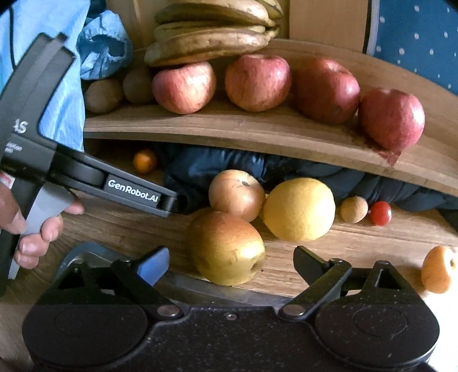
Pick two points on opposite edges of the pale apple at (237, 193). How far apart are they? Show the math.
Physical span: about 4.9 cm
Edges: (210, 184), (263, 202)
Span in the image = sqrt((263 - 210)^2 + (202 - 184)^2) = 56 px
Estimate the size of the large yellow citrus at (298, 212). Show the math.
Physical span: about 5.4 cm
Edges: (288, 241), (310, 178)
Span in the image = sqrt((310 - 288)^2 + (241 - 178)^2) = 67 px
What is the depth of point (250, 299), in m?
0.150
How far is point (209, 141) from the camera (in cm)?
19.2
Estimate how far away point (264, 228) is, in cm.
20.0
